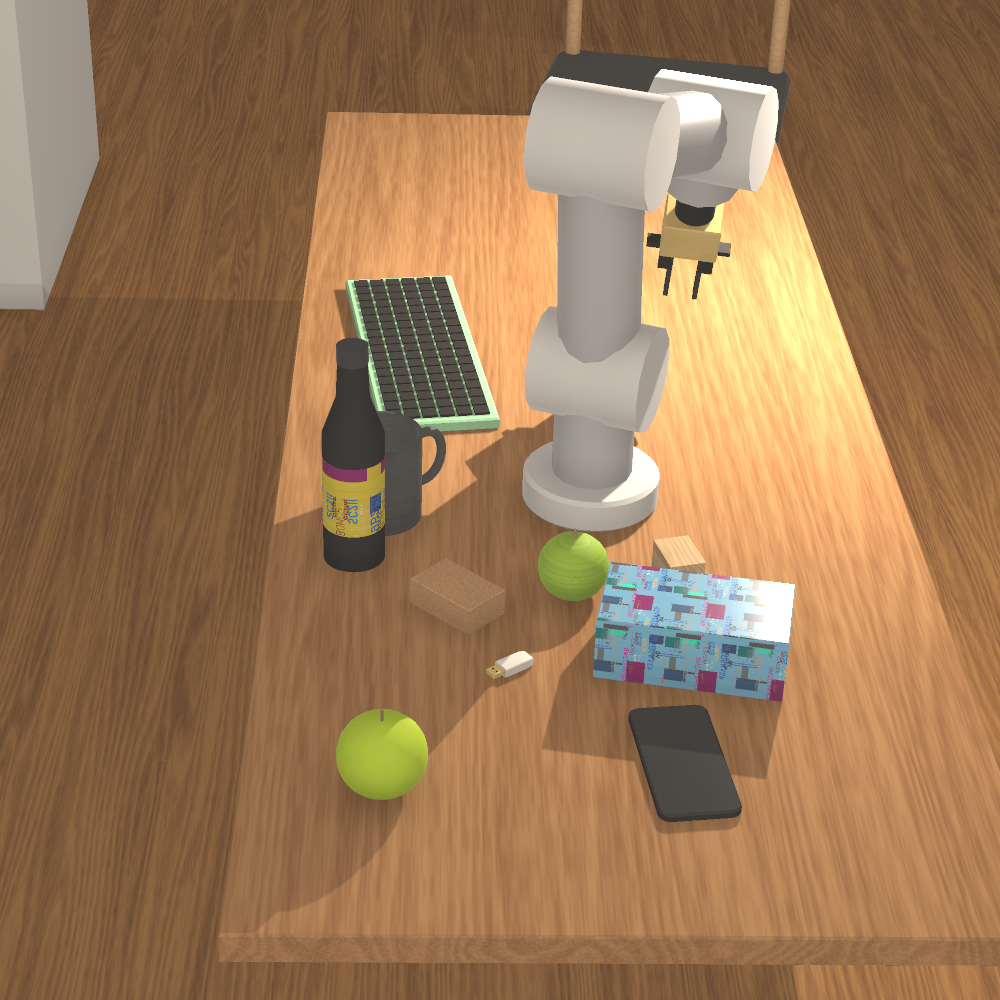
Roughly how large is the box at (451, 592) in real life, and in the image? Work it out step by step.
True size ≈ 8.6 cm
Endpoints: (417, 574), (496, 617)
Size in the image = √((496 - 417)² + (617 - 574)²) = 90 px
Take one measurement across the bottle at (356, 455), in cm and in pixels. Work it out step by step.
True size ≈ 5.8 cm
Endpoints: (322, 455), (384, 455)
Size in the image = 384 - 322 = 62 px
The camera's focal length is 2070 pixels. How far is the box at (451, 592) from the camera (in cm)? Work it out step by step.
Distance from the camera = focal length · true size / size in the image = 2070 · 8.6 / 90 = 197.8 cm
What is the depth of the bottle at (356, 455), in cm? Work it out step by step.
Distance from the camera = focal length · true size / size in the image = 2070 · 5.8 / 62 = 193.6 cm
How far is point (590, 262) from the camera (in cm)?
193.2
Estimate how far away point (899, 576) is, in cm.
202.2
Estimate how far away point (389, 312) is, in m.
2.437
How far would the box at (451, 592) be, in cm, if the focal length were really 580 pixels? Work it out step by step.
Distance from the camera = focal length · true size / size in the image = 580 · 8.6 / 90 = 55.4 cm
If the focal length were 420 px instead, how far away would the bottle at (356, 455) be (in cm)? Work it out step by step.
Distance from the camera = focal length · true size / size in the image = 420 · 5.8 / 62 = 39.3 cm
